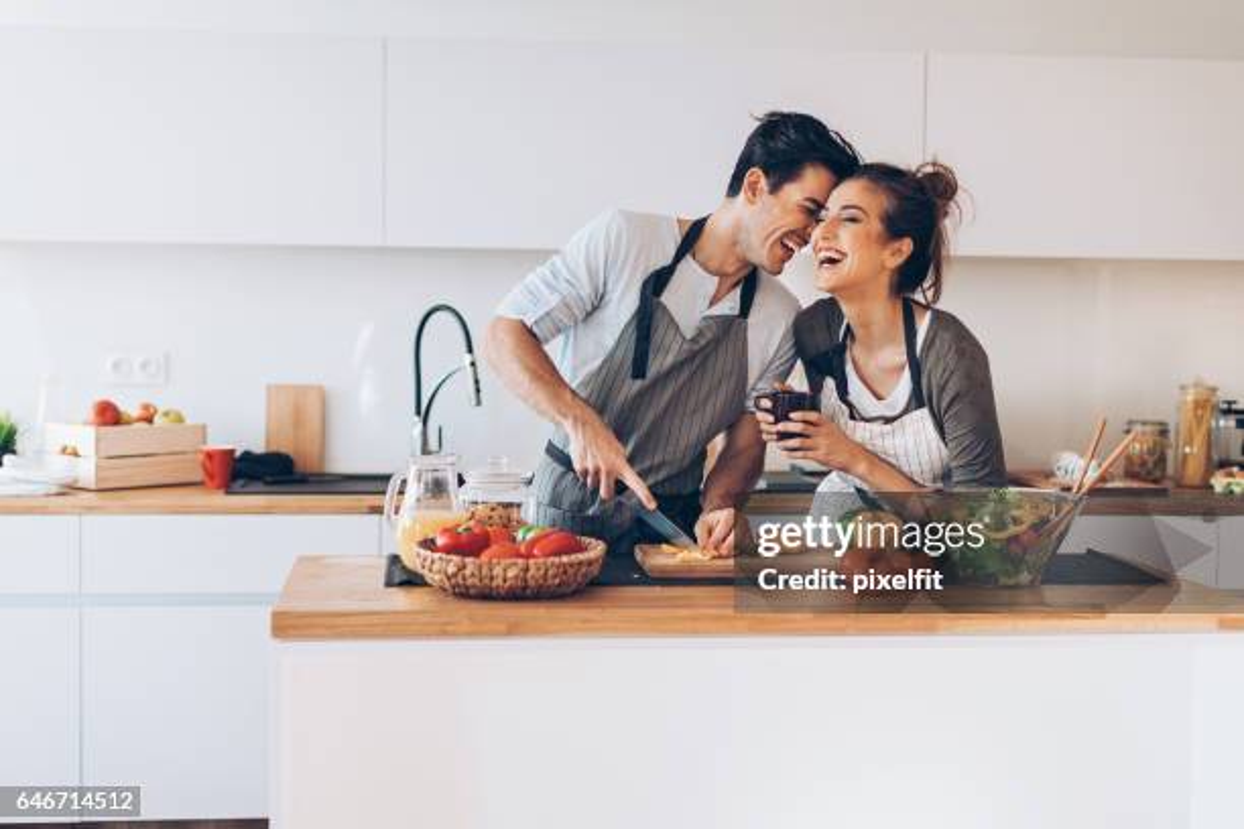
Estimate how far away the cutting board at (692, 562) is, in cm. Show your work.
Opposite edges: (636, 561), (735, 562)
True span ≈ 17.3 cm
Span in pixels = sqrt((735 - 636)^2 + (562 - 561)^2) = 99 px
Focal length ≈ 1450 px
Distance = focal length * true span / span in pixels = 1450 * 17.3 / 99 = 253.4 cm
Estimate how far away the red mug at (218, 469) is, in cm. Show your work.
Opposite edges: (218, 446), (218, 490)
True span ≈ 12.0 cm
Span in pixels = 490 - 446 = 44 px
Distance = focal length * true span / span in pixels = 1450 * 12.0 / 44 = 395.5 cm
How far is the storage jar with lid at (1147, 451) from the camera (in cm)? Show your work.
Opposite edges: (1147, 419), (1147, 483)
True span ≈ 18.8 cm
Span in pixels = 483 - 419 = 64 px
Distance = focal length * true span / span in pixels = 1450 * 18.8 / 64 = 425.9 cm
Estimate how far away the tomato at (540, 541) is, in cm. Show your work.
Opposite edges: (521, 543), (566, 543)
True span ≈ 7.1 cm
Span in pixels = 566 - 521 = 45 px
Distance = focal length * true span / span in pixels = 1450 * 7.1 / 45 = 228.8 cm
